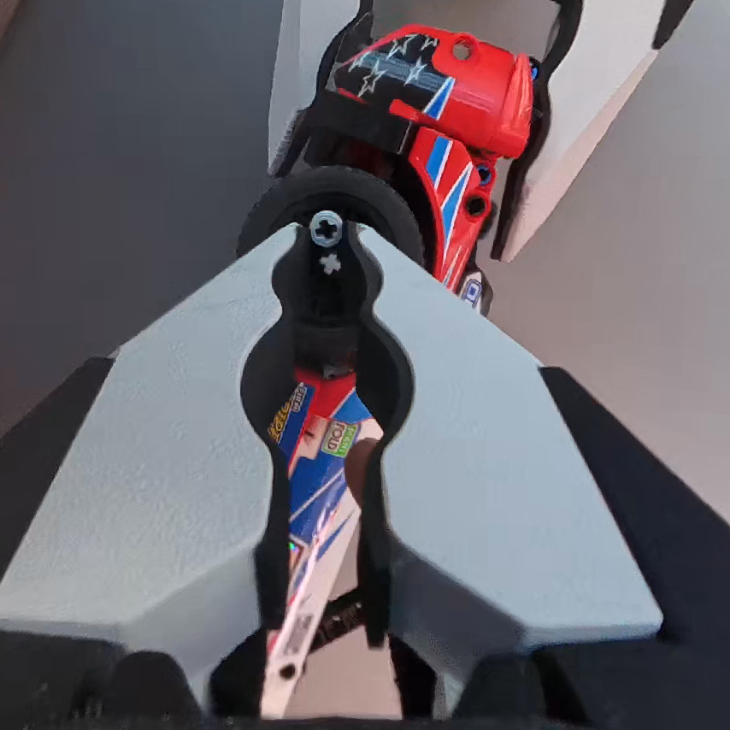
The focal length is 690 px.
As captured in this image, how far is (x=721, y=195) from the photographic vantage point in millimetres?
292

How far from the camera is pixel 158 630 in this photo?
0.217 feet

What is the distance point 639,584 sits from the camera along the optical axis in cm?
7.1

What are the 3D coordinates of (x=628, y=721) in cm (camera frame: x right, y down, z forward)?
(2.1, 2.9, 6.1)

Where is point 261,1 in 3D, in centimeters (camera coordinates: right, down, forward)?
(-4.1, -14.4, 25.5)

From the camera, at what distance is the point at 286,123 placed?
0.18 meters

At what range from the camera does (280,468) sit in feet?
0.27

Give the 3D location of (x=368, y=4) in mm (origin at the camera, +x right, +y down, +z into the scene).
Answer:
(1, -91, 165)

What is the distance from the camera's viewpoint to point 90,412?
0.283 ft

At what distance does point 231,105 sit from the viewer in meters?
0.26

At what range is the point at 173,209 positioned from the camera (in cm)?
27.3

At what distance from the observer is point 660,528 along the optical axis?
0.250ft
